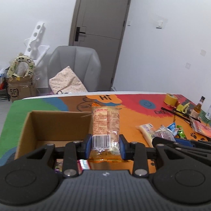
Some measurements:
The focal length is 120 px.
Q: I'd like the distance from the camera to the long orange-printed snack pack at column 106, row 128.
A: Approximately 15.3 centimeters.
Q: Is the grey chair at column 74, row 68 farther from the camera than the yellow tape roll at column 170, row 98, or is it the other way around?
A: The grey chair is more distant.
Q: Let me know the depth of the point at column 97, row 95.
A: Around 59.0 centimeters.
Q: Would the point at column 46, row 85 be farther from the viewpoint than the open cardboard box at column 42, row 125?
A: Yes.
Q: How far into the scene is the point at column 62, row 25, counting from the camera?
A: Estimated at 143.3 centimeters.
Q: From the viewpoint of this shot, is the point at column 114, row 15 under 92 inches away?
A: Yes.
